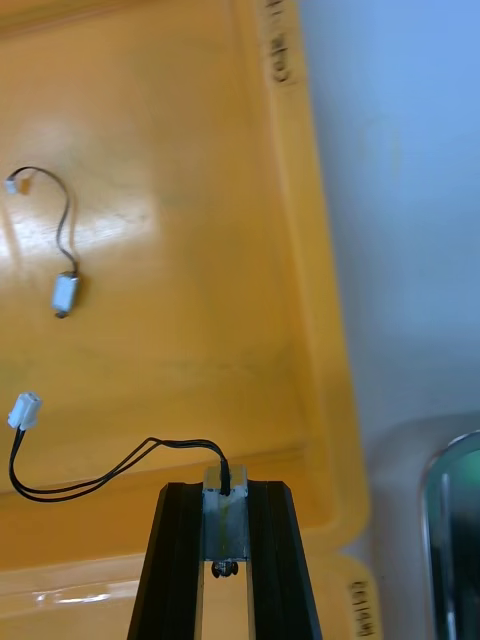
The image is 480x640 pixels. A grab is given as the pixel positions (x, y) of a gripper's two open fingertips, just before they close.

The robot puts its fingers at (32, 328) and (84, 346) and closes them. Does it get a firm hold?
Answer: No

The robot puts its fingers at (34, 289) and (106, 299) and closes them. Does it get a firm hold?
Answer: Yes

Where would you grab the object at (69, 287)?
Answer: [[42, 286], [95, 304]]

